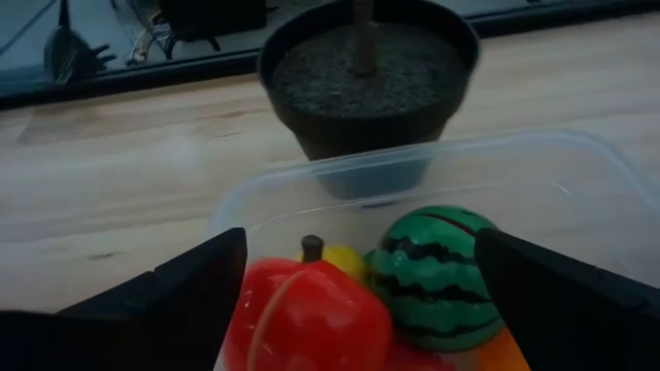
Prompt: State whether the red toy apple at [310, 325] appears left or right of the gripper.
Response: left

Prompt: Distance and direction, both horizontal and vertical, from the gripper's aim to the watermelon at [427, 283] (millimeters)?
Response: Needs 24 millimetres to the right and 18 millimetres down to point at the watermelon at [427, 283].

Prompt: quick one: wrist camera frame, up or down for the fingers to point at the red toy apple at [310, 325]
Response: Down from the camera's view.

